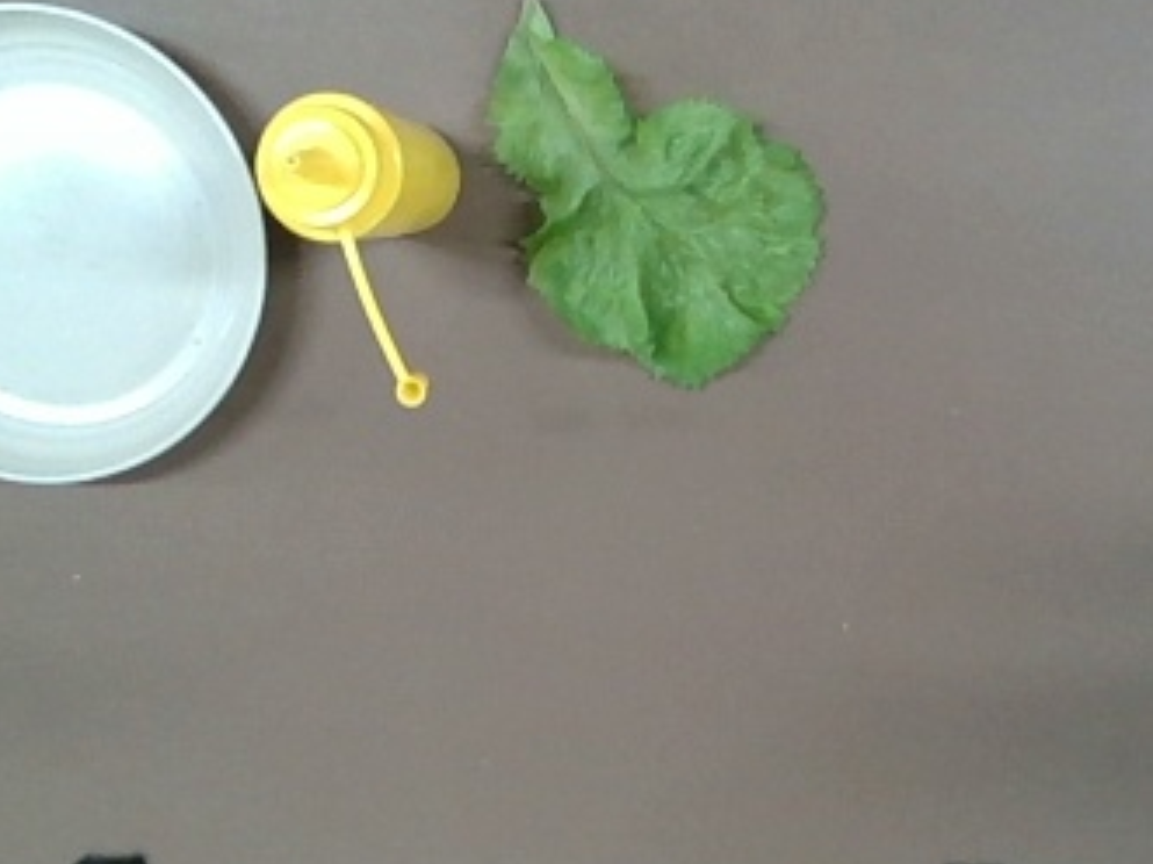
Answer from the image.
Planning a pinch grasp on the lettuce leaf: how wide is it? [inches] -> 4.0
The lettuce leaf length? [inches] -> 5.7
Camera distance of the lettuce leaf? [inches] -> 22.1
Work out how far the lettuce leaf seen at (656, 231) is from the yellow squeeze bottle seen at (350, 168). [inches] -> 6.5
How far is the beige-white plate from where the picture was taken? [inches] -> 22.6
